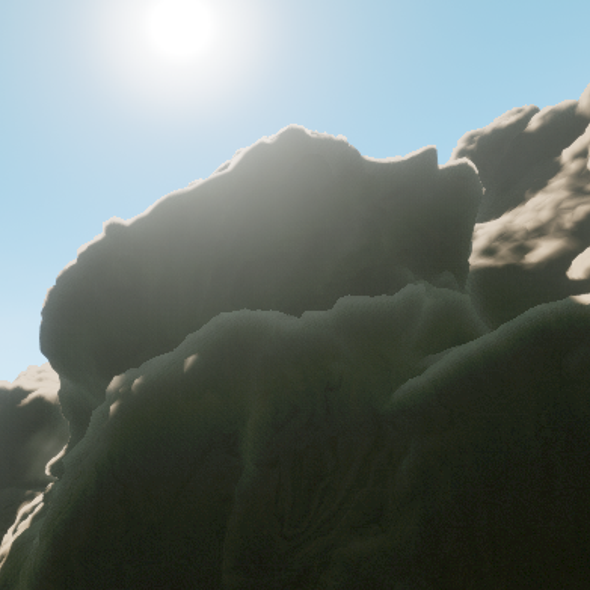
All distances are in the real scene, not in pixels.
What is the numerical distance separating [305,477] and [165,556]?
23.1 feet

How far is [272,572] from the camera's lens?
21.4 m

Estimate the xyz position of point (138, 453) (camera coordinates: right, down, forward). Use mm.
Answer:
(-6930, 6749, 21600)

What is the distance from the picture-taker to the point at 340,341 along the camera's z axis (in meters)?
24.9

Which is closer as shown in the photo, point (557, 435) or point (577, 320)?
point (557, 435)

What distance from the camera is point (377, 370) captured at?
1029 inches

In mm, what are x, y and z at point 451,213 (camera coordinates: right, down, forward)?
(16671, -9078, 53114)

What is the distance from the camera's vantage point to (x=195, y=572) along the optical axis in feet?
72.7

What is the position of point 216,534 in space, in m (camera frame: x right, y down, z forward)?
(-3.56, 10.24, 22.43)

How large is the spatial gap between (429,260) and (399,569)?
3511cm

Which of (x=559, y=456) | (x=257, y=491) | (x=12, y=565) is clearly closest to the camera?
(x=559, y=456)

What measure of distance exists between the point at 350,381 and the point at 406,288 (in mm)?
8808

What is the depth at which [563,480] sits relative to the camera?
767 inches

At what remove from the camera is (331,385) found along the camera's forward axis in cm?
2266

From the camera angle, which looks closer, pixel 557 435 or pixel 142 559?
pixel 557 435

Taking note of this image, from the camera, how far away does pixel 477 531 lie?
1932 centimetres

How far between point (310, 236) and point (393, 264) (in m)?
8.01

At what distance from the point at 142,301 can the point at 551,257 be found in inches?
2607

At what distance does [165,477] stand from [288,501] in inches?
217

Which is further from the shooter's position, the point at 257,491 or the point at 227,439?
the point at 227,439

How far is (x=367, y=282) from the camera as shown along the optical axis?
4294cm

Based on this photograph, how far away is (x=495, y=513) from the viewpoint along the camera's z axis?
1931 cm

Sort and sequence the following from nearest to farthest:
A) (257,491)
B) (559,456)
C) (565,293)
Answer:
(559,456) → (257,491) → (565,293)
